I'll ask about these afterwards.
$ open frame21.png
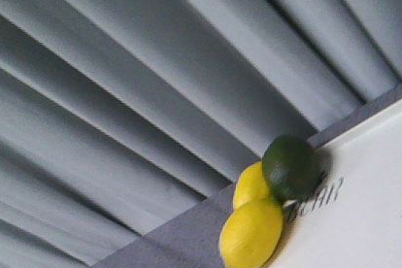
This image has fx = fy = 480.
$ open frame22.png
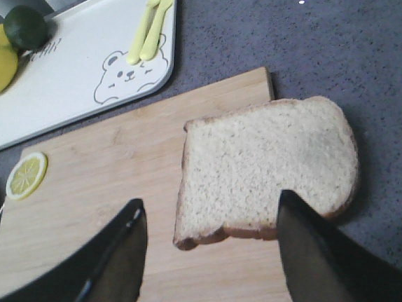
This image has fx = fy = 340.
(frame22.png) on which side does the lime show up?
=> left
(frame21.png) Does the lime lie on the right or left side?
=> right
